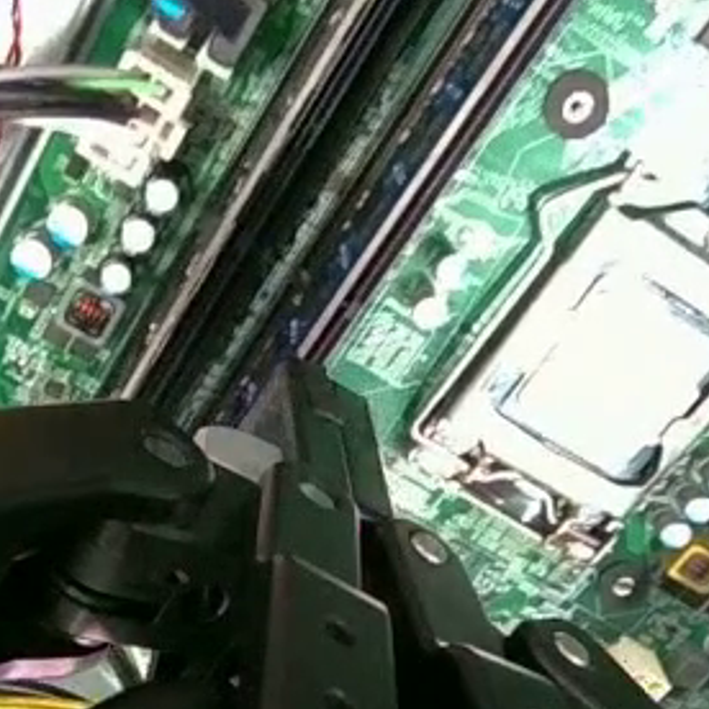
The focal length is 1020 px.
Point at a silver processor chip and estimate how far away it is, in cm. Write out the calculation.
Location: (630, 342)
Opposite edges: (481, 499), (705, 255)
Size in pixels = √((705 - 481)² + (499 - 255)²) = 331 px
Real size ≈ 6.5 cm
Distance = focal length × real size / size in pixels = 1020 × 6.5 / 331 = 20.0 cm
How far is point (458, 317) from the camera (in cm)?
20.3
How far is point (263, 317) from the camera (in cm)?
19.9
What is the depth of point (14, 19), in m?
0.184
